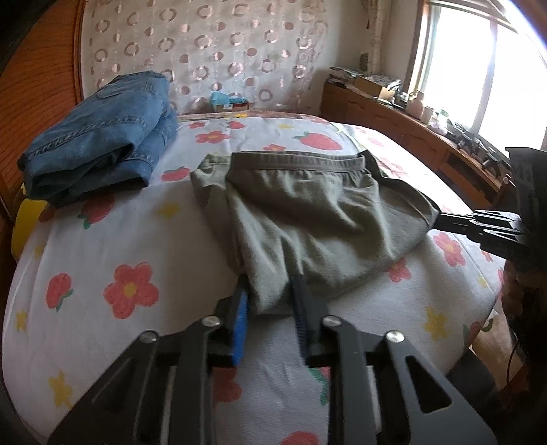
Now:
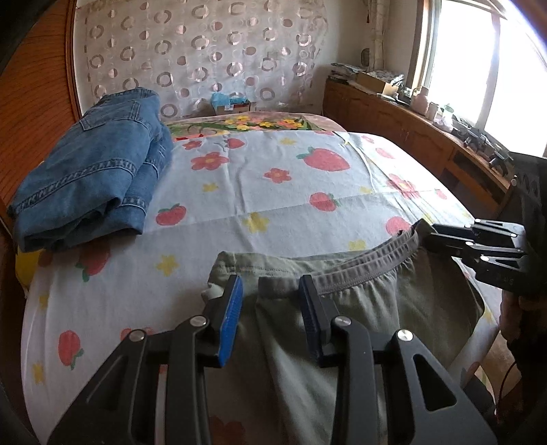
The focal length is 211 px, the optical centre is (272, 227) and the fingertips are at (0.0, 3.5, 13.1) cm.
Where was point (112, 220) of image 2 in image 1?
[122, 169]
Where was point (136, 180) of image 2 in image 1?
[147, 140]
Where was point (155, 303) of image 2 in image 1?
[155, 241]
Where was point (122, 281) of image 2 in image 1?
[124, 225]
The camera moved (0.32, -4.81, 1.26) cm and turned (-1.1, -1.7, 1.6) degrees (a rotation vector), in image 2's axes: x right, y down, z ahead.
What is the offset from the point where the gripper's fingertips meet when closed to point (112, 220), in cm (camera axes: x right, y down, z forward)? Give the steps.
Same point in image 1: (122, 169)
Lens distortion: too large to triangulate
Depth ≈ 14.8 cm
Right of the camera ≈ -14.2 cm
Down from the camera ≈ -0.6 cm
From the fingertips = (right, down, depth) − fingertips = (-14.2, -0.6, 14.8) − (0.0, 3.5, 13.1) = (-14.2, -4.1, 1.7) cm
Between the fingers? no
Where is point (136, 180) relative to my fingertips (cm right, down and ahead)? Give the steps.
Same point in image 1: (147, 140)
Lens distortion: too large to triangulate
Depth ≈ 17.8 cm
Right of the camera ≈ -13.8 cm
Down from the camera ≈ -4.8 cm
From the fingertips = (right, down, depth) − fingertips = (-13.8, -4.8, 17.8) − (0.0, 3.5, 13.1) = (-13.8, -8.3, 4.7) cm
Between the fingers? no
